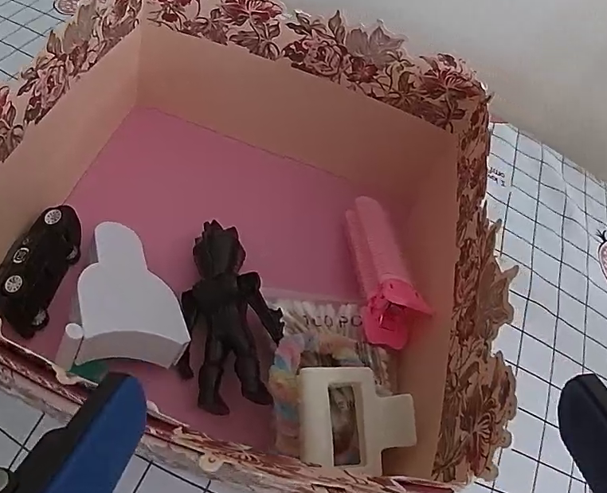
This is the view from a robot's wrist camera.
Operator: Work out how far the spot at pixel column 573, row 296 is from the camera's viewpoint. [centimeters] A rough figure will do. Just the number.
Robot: 35
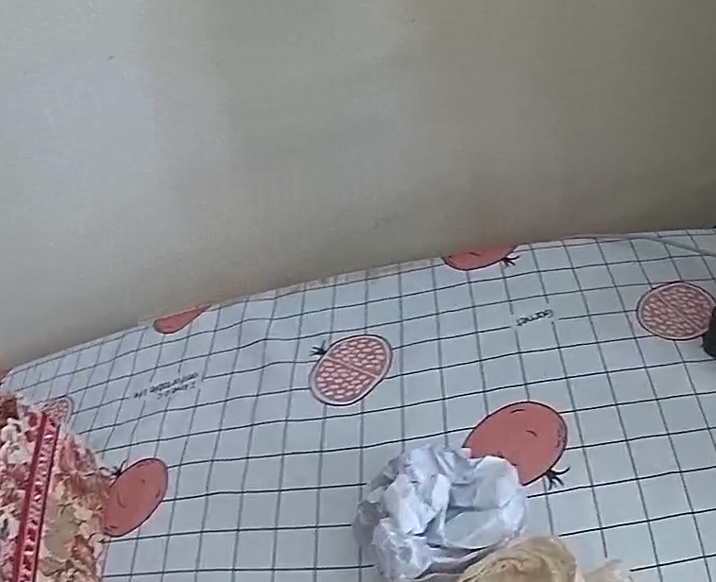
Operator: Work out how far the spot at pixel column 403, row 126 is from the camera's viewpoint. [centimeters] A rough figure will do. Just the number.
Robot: 51
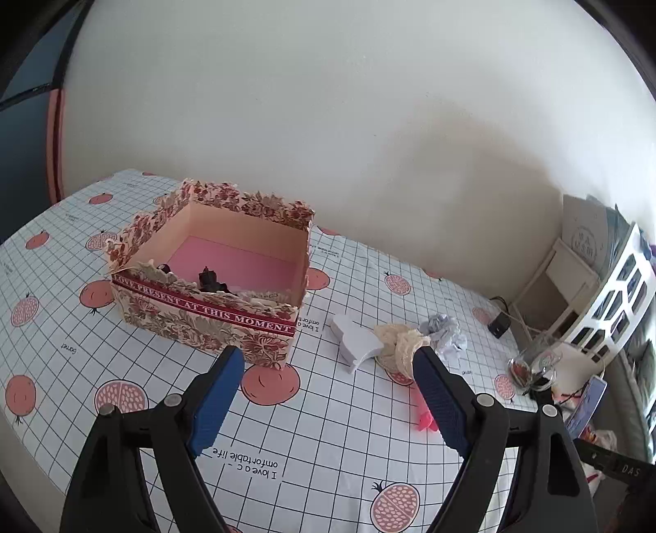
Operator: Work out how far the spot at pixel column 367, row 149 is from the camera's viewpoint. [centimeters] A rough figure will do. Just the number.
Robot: 54
